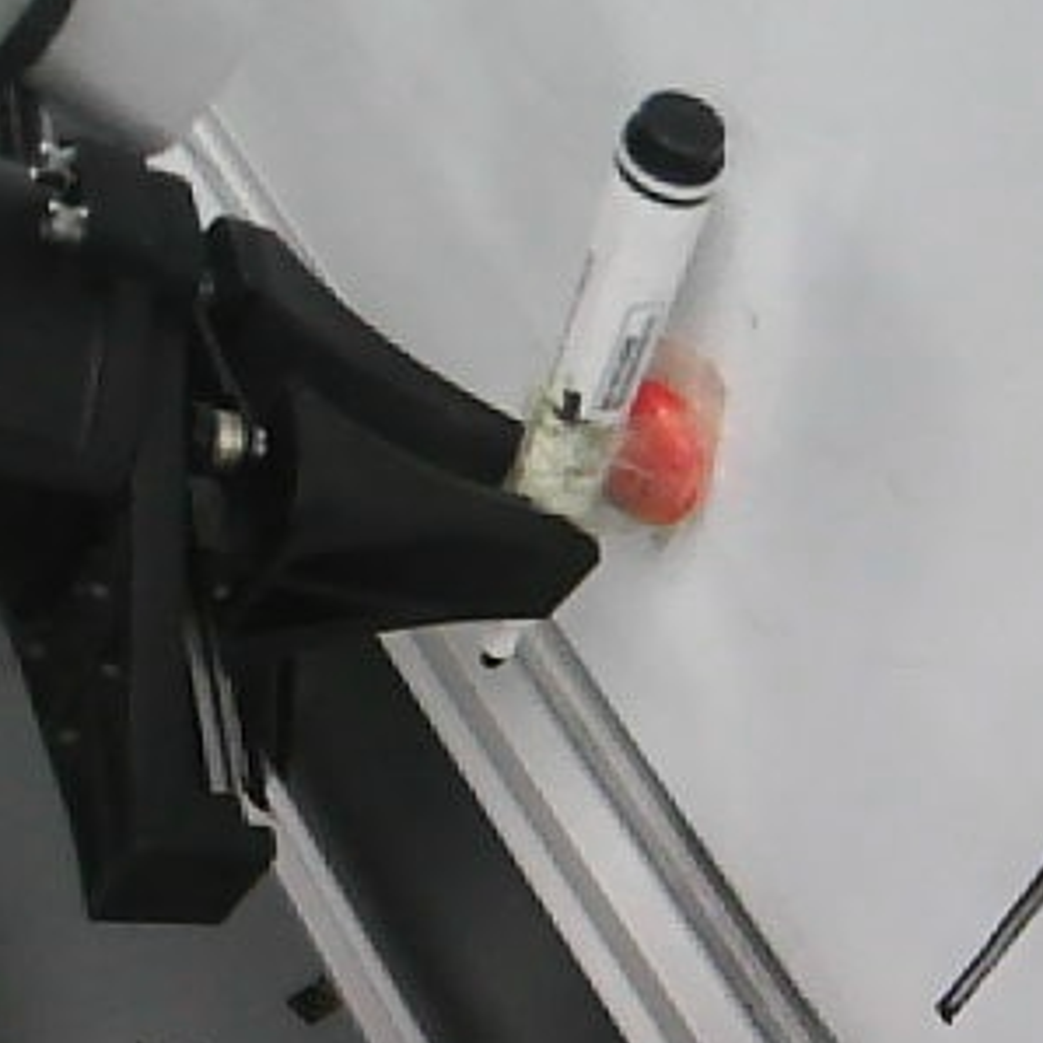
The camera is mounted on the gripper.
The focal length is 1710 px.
If I'm looking through this camera, how far away is the white marker?
[a] 0.794 m [b] 0.237 m [c] 0.433 m [d] 1.456 m
b
How wide does the hand have to open to take the white marker?
0.014 m.
